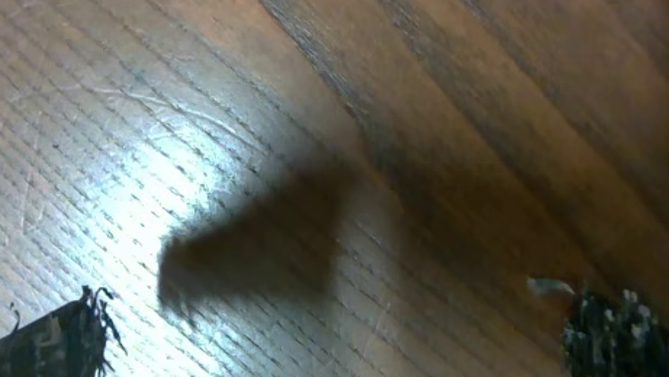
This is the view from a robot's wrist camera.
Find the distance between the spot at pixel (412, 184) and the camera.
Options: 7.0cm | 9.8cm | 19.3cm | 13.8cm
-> 9.8cm
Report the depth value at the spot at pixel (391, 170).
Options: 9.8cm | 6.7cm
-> 9.8cm
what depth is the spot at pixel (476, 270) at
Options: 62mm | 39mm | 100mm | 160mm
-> 100mm
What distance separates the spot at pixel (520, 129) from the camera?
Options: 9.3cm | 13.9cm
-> 9.3cm
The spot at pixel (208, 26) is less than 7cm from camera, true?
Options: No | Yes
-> No
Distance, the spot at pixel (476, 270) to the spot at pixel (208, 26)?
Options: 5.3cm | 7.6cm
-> 7.6cm
